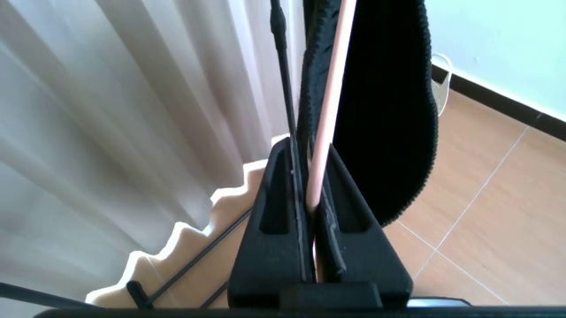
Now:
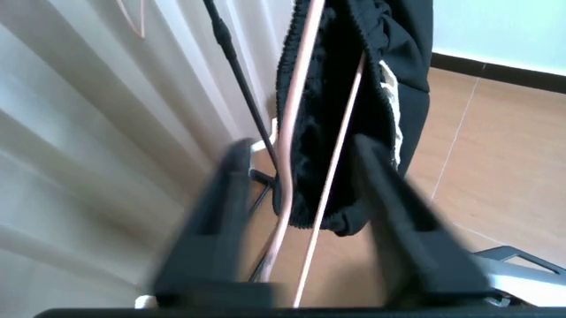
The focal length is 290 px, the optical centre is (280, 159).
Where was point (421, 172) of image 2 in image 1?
[439, 207]
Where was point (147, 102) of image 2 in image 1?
[187, 71]
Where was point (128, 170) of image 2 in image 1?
[154, 133]
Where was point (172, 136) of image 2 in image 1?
[203, 110]
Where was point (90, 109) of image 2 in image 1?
[132, 66]
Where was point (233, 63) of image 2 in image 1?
[282, 54]
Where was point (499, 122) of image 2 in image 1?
[539, 178]
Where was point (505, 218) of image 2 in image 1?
[518, 279]
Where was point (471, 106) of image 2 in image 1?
[513, 154]
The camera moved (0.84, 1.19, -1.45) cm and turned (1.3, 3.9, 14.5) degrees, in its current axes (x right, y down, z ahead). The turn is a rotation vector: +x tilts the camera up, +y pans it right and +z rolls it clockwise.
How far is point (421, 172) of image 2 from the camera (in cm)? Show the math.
In image 1: (439, 207)
Lens distortion: small
With the camera's turn undone = (439, 207) rotated by (-1.3, -3.9, -14.5) degrees = (422, 174)
Parallax in y = 174 - 172 = 2 px, too small to triangulate
Depth ≈ 123.6 cm
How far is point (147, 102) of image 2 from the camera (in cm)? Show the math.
In image 1: (187, 71)
Lens distortion: small
With the camera's turn undone = (187, 71) rotated by (-1.3, -3.9, -14.5) degrees = (147, 105)
Parallax in y = 105 - 102 = 3 px, too small to triangulate
Depth ≈ 84.4 cm
